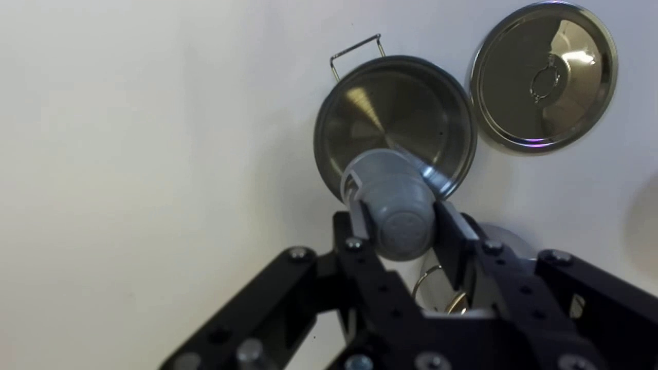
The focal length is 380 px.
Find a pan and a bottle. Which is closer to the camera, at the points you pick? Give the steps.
Pan: at (411, 103), depth ≈ 24.2 cm
Bottle: at (385, 180), depth ≈ 17.0 cm
Compare the depths: 17.0 < 24.2
Closer: bottle
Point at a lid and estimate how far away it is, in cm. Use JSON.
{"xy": [545, 77], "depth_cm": 25.4}
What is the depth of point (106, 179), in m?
0.273
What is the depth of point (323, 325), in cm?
30.2
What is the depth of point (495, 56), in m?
0.250
